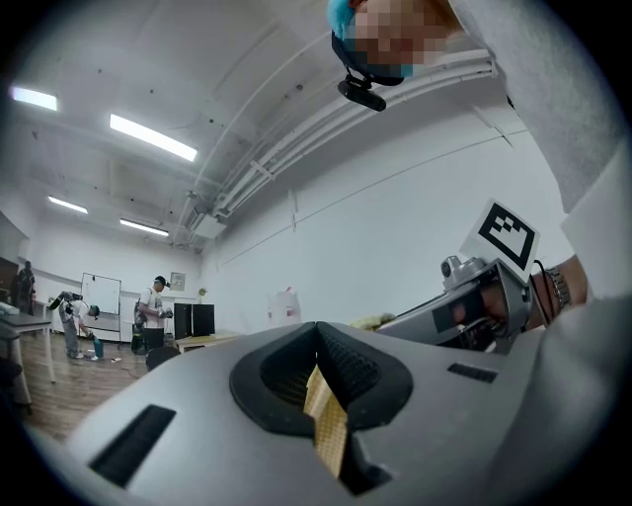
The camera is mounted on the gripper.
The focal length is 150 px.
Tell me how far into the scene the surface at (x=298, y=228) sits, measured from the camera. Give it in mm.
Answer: 1786 millimetres
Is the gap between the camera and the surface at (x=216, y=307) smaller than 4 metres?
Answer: yes
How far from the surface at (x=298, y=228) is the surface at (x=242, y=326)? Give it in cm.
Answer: 183.4 centimetres
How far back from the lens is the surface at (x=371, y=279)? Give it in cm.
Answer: 117.0 centimetres
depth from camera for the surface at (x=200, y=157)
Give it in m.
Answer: 1.985 metres
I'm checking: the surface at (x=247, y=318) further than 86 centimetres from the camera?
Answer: yes
